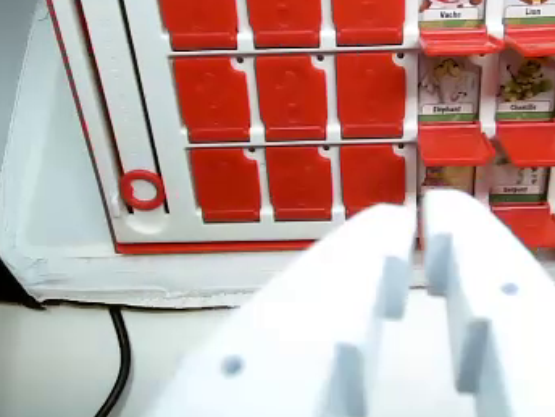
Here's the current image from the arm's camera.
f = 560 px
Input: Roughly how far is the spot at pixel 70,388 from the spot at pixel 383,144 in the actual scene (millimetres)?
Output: around 178 millimetres
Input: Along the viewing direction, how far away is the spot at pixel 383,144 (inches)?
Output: around 8.8 inches
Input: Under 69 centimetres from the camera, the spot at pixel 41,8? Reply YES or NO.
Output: YES
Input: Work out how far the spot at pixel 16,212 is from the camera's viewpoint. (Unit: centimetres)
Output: around 29.0 centimetres
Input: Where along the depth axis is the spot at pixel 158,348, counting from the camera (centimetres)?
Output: around 27.4 centimetres
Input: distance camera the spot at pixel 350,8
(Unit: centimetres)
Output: around 19.7 centimetres
